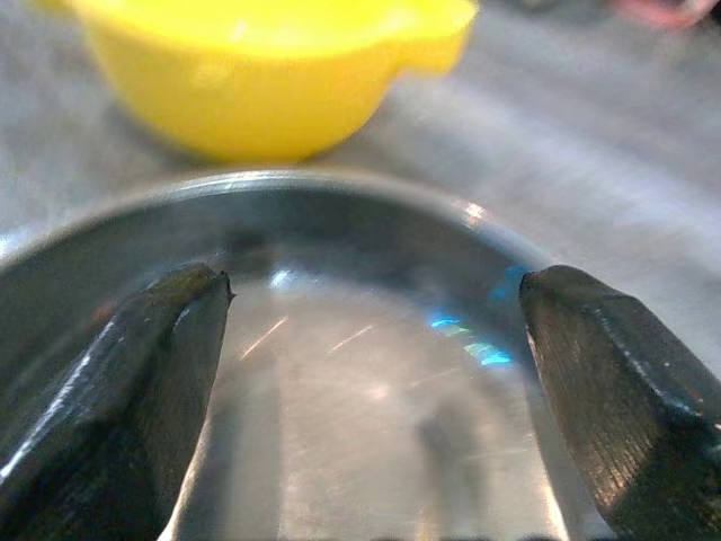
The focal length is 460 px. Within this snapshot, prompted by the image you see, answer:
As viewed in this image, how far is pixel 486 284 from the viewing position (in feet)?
0.421

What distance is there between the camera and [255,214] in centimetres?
12.7

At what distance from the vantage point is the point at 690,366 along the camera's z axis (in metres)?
0.060

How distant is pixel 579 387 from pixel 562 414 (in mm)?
11

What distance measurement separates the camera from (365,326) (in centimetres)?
12.6

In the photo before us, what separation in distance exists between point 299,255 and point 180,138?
5.6cm

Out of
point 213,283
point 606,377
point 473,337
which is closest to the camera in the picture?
point 606,377

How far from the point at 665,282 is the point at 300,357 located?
0.128m

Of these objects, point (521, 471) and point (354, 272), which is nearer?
point (521, 471)

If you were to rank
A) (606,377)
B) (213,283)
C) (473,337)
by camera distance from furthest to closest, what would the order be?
(473,337), (213,283), (606,377)

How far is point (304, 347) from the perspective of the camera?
0.120 metres

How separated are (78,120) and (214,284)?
0.367 feet

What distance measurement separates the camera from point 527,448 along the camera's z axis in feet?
0.355

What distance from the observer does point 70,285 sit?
0.361 feet

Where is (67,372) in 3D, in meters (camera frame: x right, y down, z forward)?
(-0.039, 0.015, 0.061)

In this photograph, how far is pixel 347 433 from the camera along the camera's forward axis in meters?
0.106

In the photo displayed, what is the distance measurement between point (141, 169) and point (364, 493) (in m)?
0.112

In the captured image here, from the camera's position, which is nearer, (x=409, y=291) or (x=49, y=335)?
(x=49, y=335)

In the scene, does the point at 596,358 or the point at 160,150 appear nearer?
the point at 596,358

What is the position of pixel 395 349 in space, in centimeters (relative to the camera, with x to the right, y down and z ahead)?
(1.0, 2.3, 12.2)

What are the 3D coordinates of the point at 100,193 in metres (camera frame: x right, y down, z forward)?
(-0.073, -0.020, 0.129)

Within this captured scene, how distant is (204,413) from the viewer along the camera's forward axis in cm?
8.4

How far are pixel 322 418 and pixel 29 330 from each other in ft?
0.227
